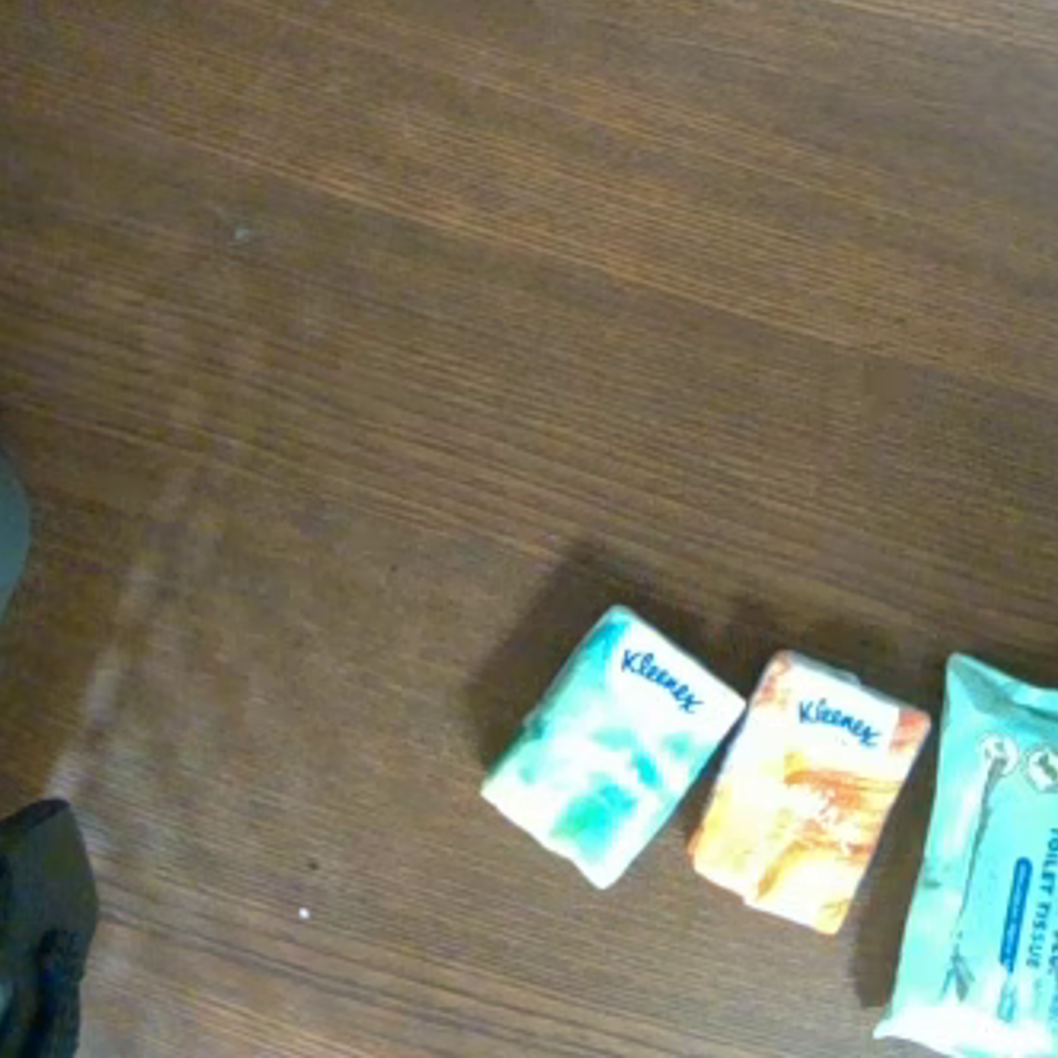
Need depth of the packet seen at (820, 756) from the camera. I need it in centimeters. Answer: 32.8 centimeters
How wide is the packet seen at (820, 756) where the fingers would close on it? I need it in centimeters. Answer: 5.3 centimeters
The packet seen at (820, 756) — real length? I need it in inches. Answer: 3.1 inches
